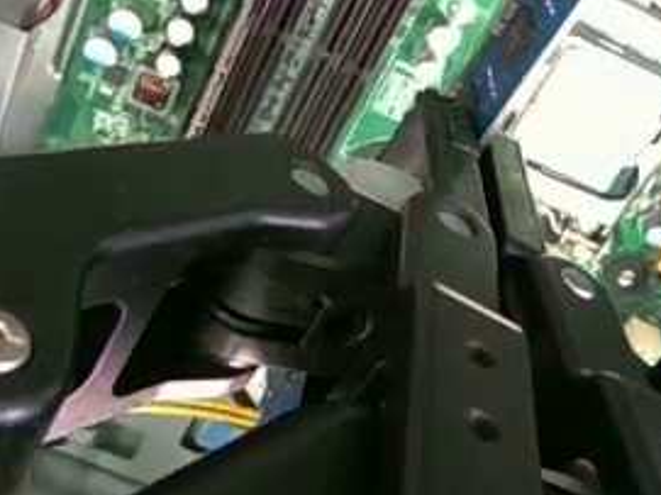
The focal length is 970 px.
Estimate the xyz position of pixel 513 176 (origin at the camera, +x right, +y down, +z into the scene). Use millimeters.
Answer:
(29, -11, 152)

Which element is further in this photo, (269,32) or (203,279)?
(269,32)

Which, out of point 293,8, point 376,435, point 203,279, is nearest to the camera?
point 376,435

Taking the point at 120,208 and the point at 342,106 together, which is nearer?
the point at 120,208

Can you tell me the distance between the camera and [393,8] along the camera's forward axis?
218 millimetres

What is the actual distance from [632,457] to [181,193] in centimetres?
5.3

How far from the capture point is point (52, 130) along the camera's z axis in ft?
0.82

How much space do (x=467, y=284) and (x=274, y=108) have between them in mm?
131

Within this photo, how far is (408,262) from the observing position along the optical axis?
112 mm

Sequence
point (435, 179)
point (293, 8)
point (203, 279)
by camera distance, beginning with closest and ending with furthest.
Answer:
point (203, 279) → point (435, 179) → point (293, 8)

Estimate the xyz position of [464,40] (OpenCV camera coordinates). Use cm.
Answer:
(3.2, -4.9, 22.5)

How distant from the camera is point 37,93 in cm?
25.4

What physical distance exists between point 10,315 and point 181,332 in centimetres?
3.6

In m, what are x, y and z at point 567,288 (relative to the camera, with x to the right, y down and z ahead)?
(0.031, 0.005, 0.127)

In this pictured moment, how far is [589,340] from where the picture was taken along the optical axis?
0.12m

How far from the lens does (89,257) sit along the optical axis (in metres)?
0.09

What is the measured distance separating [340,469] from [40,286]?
0.098 ft

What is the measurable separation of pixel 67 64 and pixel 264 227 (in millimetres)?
149

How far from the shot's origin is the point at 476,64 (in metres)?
0.18

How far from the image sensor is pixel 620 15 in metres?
0.21

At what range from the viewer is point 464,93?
17.5 centimetres
